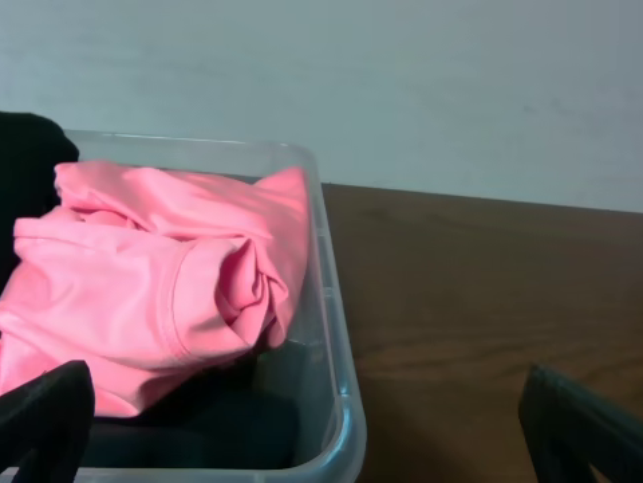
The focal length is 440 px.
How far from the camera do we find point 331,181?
615 millimetres

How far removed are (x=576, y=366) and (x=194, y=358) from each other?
1.079 ft

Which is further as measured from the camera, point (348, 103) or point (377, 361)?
point (348, 103)

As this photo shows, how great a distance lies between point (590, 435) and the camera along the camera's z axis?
0.244 ft

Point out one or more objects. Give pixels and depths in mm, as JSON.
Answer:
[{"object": "pale wall", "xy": [418, 81], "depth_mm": 551}, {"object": "pink garment", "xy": [149, 295], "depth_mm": 159}]

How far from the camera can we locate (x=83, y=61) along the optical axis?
527 mm

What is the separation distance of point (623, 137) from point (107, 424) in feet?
2.248

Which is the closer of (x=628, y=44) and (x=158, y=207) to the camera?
(x=158, y=207)

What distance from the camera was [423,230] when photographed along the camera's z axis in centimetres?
53.6

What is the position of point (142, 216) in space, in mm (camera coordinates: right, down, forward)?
(-85, -12, 203)

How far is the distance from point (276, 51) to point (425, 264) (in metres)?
0.308

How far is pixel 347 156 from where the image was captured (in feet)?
1.959

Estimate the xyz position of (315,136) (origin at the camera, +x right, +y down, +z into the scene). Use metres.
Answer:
(-0.008, -0.141, 0.581)

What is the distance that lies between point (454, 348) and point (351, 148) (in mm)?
321

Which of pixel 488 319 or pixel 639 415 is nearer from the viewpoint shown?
pixel 639 415

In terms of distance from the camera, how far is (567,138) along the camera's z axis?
1.944 ft

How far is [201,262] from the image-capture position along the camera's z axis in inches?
6.65

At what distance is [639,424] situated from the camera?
0.070 meters
